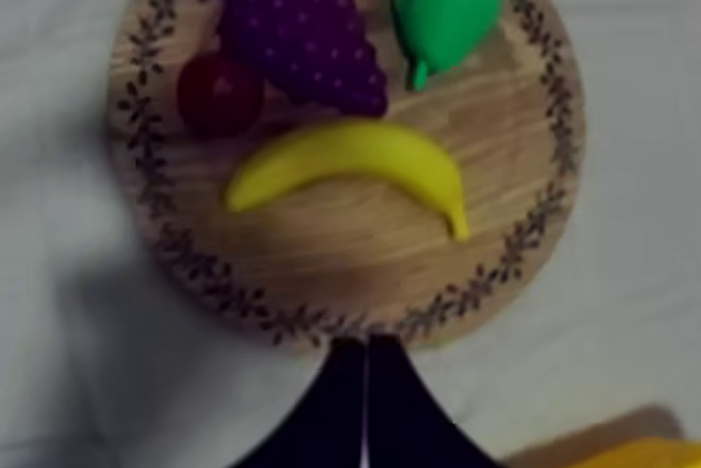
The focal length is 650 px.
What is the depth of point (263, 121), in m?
0.364
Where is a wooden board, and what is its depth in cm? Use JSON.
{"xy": [333, 263], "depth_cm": 37.4}
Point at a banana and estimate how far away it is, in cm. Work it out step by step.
Pixel: (352, 146)
Opposite edges: (248, 158), (459, 185)
Size in pixels = sqrt((459 - 248)^2 + (185 - 158)^2) = 213 px
Physical size: about 12.3 cm
Distance from the camera = focal length * physical size / size in pixels = 650 * 12.3 / 213 = 37.5 cm
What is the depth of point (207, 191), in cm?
35.0
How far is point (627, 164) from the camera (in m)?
0.456
